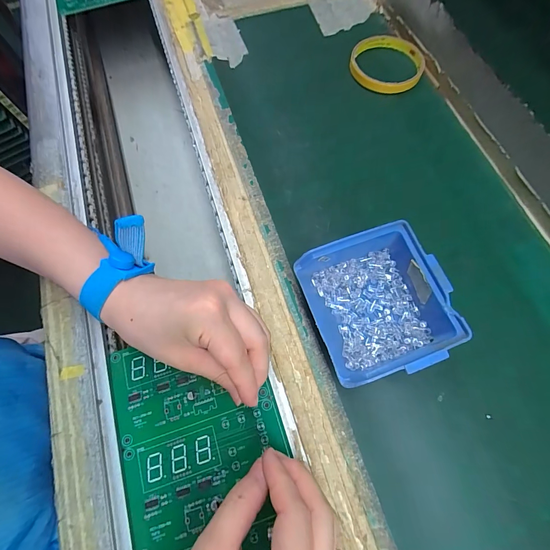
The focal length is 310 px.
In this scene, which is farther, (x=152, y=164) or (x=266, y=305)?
(x=152, y=164)

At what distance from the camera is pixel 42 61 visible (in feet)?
1.301

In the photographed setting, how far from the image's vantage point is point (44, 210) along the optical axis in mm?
244

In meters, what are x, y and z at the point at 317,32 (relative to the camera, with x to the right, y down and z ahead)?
(0.054, -0.310, 0.400)

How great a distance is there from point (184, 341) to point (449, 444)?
20.6cm

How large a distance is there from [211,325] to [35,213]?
0.563 feet

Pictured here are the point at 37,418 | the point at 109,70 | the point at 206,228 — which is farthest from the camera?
the point at 109,70

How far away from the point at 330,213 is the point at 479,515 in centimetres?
26.0

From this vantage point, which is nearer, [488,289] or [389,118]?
[488,289]

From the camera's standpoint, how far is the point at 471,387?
24.7 centimetres

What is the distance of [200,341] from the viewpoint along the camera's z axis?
0.194 meters

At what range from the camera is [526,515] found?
215 mm

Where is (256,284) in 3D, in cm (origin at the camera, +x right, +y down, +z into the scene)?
(-1.7, 0.8, 27.7)

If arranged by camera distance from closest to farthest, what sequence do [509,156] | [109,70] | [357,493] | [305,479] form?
[305,479] → [357,493] → [509,156] → [109,70]

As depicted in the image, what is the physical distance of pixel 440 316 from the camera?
0.826 ft

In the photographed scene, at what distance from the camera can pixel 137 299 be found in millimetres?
209

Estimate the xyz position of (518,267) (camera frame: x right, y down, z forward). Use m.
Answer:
(0.216, -0.007, 0.277)

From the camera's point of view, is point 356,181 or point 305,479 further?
point 356,181

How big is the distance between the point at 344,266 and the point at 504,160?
7.76 inches

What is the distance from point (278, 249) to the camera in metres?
0.287

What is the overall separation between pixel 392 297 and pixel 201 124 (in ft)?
0.898

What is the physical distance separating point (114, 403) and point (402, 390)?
233 mm

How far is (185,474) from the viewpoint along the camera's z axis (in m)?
0.238
